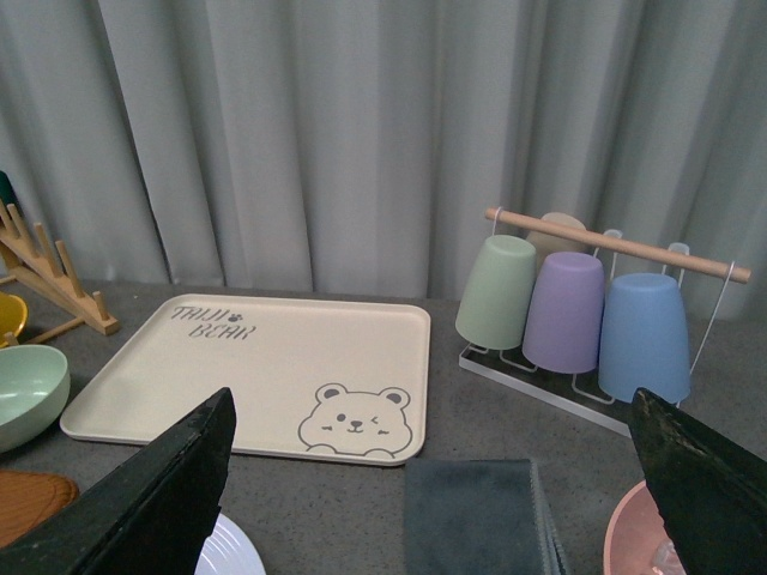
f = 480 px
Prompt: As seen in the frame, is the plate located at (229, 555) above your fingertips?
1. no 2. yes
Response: 1.

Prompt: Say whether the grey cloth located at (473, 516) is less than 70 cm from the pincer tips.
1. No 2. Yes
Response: 2.

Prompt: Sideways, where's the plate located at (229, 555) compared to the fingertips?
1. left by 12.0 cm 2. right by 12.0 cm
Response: 1.

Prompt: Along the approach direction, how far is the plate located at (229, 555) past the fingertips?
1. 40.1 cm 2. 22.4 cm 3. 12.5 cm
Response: 3.

